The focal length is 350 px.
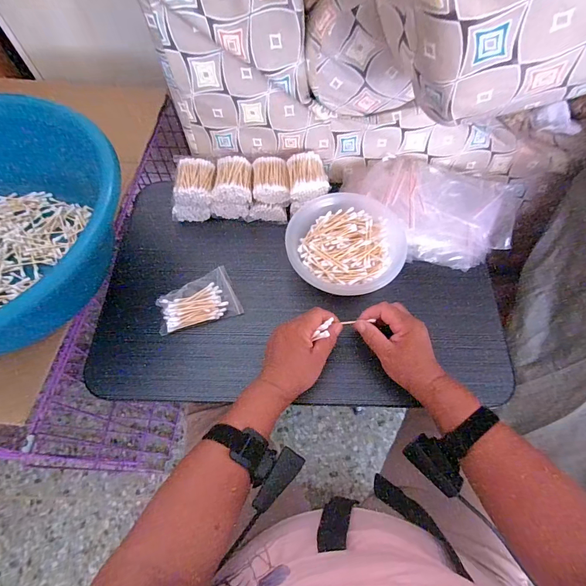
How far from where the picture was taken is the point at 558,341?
59.9 cm

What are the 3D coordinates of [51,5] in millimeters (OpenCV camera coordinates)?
(-426, -507, 670)

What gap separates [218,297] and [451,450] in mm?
360

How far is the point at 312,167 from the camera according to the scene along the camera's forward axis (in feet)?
1.823

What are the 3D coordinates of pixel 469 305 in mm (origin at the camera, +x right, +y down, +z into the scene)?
(268, 21, 520)

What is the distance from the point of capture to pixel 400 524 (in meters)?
0.372

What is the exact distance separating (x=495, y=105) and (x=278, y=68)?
0.258 m

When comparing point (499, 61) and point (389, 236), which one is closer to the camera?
point (499, 61)

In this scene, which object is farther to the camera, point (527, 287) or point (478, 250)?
point (527, 287)

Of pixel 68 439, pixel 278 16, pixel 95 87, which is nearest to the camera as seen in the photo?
pixel 278 16

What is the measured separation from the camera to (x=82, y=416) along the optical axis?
0.900 metres

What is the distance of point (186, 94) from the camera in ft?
1.641

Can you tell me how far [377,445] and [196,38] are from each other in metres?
0.878

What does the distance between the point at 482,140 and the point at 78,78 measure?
790 mm

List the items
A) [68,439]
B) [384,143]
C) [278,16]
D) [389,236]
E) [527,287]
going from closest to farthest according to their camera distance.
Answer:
[278,16], [389,236], [384,143], [527,287], [68,439]

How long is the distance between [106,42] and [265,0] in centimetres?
49.4

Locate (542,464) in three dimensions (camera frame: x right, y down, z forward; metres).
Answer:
(0.239, 0.165, 0.318)

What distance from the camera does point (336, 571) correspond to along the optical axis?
268 millimetres

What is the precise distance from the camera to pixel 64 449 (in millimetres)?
865

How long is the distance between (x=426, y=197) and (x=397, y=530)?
0.459 metres

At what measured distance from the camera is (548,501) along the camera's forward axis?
0.992 feet

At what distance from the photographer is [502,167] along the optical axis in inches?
24.03

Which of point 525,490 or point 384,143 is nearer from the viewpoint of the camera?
point 525,490
